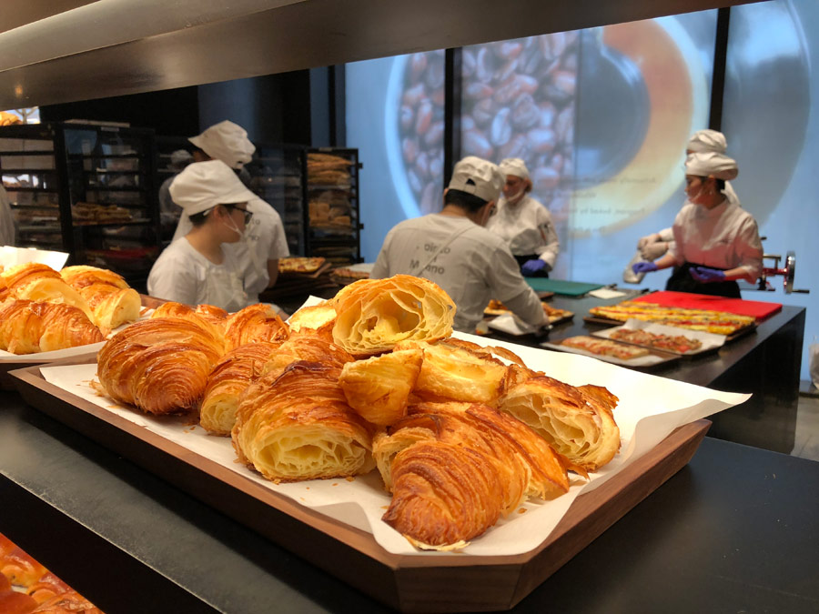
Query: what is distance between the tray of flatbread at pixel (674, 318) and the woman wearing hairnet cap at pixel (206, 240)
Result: 5.0ft
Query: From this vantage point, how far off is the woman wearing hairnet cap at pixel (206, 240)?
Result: 10.1ft
